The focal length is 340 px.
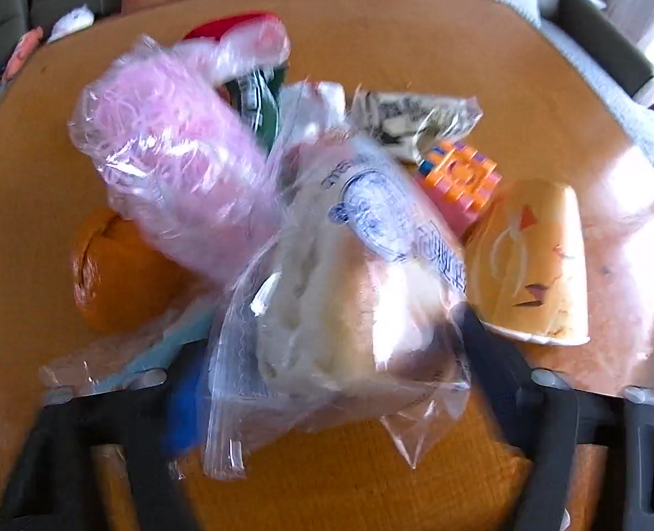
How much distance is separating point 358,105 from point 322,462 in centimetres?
22.6

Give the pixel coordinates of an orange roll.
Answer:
[112,266]

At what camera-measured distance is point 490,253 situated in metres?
0.17

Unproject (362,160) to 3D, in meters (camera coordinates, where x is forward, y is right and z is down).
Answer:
(0.098, 0.010, -0.031)

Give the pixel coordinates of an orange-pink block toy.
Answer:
(460, 178)

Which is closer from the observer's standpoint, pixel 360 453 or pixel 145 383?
pixel 145 383

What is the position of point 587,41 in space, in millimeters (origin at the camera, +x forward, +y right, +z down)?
(892, 1102, -926)

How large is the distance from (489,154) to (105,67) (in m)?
0.39

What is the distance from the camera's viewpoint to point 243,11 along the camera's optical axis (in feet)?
1.01

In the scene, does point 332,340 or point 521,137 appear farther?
point 521,137

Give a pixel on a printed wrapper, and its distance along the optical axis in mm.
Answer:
(410,122), 207 mm

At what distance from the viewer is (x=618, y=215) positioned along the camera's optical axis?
221mm

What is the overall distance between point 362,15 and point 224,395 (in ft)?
1.30

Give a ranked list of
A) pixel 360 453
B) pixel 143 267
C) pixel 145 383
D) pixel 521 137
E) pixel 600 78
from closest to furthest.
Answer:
pixel 145 383, pixel 143 267, pixel 360 453, pixel 521 137, pixel 600 78

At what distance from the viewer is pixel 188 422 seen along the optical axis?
0.07 m

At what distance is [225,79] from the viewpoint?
19.1cm

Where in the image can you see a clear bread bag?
[349,277]

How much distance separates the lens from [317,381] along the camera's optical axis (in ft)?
0.26

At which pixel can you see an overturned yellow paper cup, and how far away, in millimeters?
(537, 260), 156 millimeters

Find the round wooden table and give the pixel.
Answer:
[460,45]

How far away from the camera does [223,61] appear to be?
201 millimetres

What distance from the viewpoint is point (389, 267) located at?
0.276 ft

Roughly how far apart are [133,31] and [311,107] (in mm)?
300
